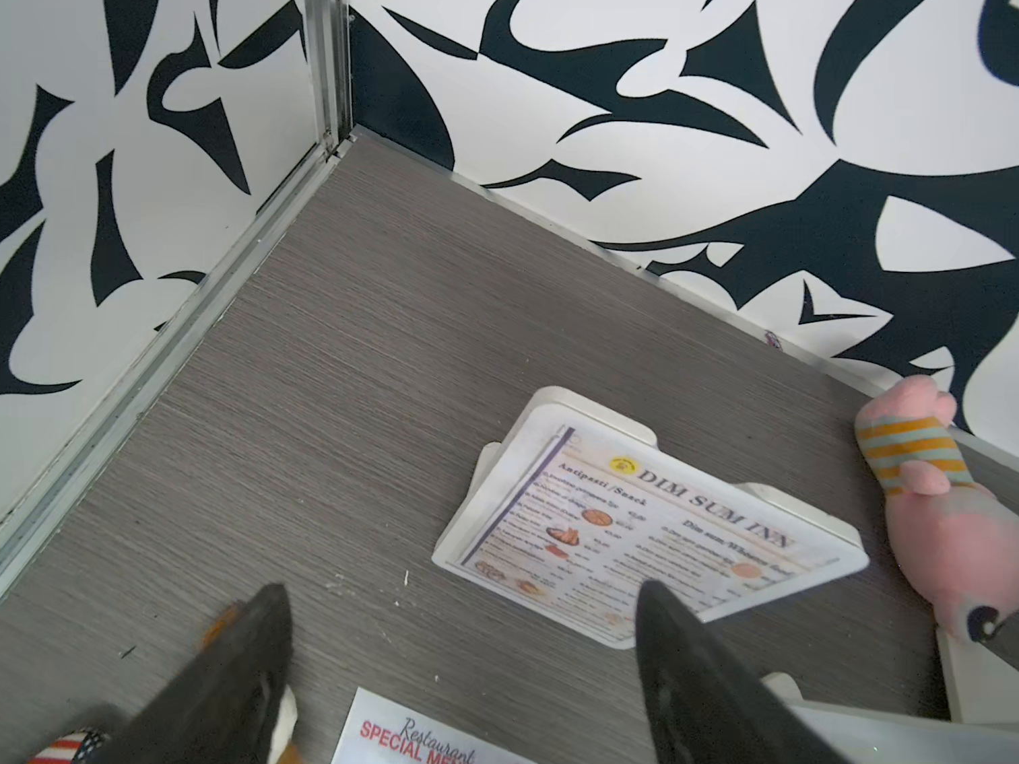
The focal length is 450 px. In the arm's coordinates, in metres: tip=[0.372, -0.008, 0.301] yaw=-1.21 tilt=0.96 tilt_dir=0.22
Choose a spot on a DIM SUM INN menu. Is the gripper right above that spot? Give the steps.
DIM SUM INN menu: at (635, 524)
Where the gripper would land: (381, 605)
Offset right in the image ≈ 0.122 m
Offset up in the image ≈ 0.035 m
Image right, in the arm's axes = (cos(yaw), sin(yaw)) = (cos(-1.21), sin(-1.21)) = (0.353, -0.936)
Image up, in the arm's axes = (-sin(yaw), cos(yaw)) = (0.936, 0.353)
Move = offset right · image right + offset up · image up = 0.122 · (0.353, -0.936) + 0.035 · (0.936, 0.353) = (0.076, -0.102) m
New position = tip + move = (0.372, -0.008) + (0.076, -0.102) = (0.448, -0.110) m
Distance to move = √(0.076² + (-0.102)²) = 0.127 m
Lined up (within 0.02 m)? 0.127 ≥ 0.02, so no
